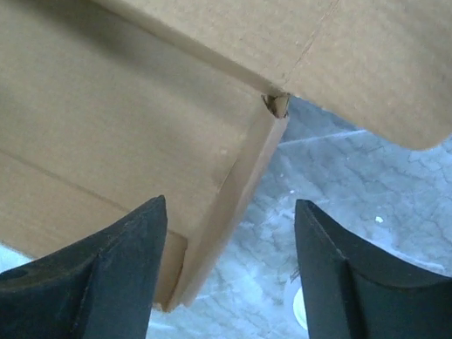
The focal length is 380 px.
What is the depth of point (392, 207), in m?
0.196
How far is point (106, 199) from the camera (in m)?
0.198
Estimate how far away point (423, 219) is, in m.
0.197
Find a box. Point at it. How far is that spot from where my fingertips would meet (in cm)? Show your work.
Where the fingertips would meet: pixel (231, 208), depth ≈ 14.9 cm
Box: pixel (58, 118), depth ≈ 18.6 cm
Ahead = object depth − fingertip depth = 18.6 − 14.9 = 3.7 cm
Right of the fingertips ≈ -8.7 cm
Down from the fingertips ≈ -3.9 cm
Distance = √(ahead² + right² + down²) = √(3.7² + (-8.7)² + (-3.9)²) = 10.2 cm
